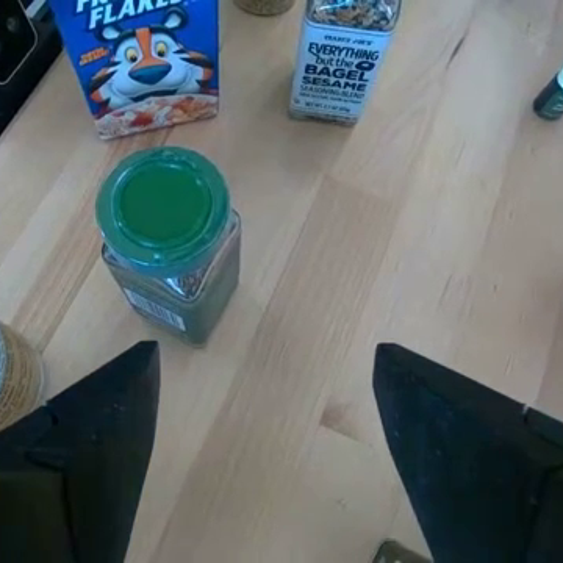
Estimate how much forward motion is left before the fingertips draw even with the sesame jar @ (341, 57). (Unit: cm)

17.8 centimeters.

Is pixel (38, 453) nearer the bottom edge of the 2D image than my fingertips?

Yes.

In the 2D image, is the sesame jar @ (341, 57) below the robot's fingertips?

No.

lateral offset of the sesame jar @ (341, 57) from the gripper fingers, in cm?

Right by 4.7 centimeters.

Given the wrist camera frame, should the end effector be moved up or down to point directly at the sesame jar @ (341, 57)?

Up.

